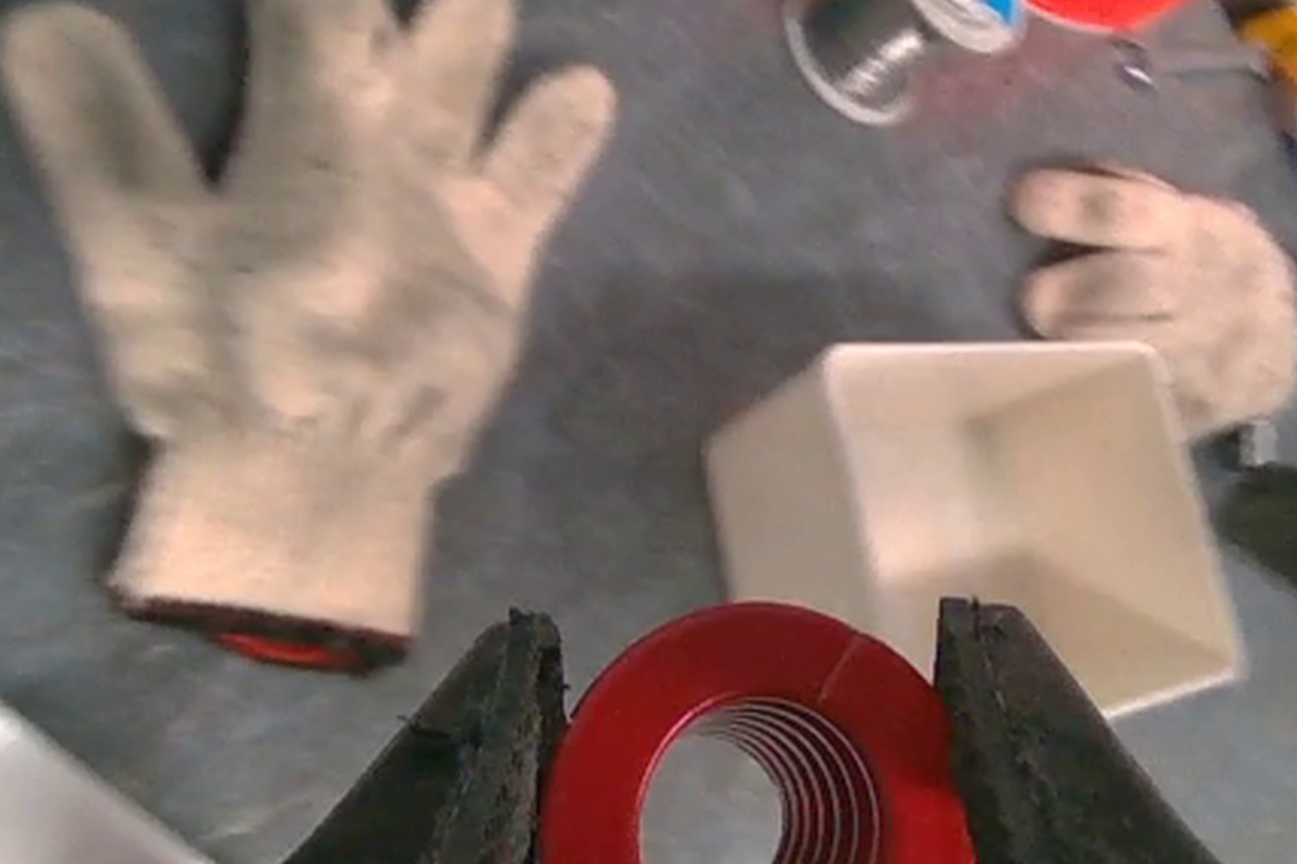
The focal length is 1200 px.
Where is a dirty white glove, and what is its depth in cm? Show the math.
Position in the image: (307, 319)
Edge pixels: (26, 142), (519, 336)
Span in the image = sqrt((519 - 26)^2 + (336 - 142)^2) = 530 px
True span ≈ 12.8 cm
Distance = focal length * true span / span in the image = 1200 * 12.8 / 530 = 29.0 cm
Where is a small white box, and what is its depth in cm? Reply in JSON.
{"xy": [907, 477], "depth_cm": 41.3}
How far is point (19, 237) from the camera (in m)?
0.273
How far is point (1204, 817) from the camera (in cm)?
46.1
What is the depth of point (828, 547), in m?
0.317
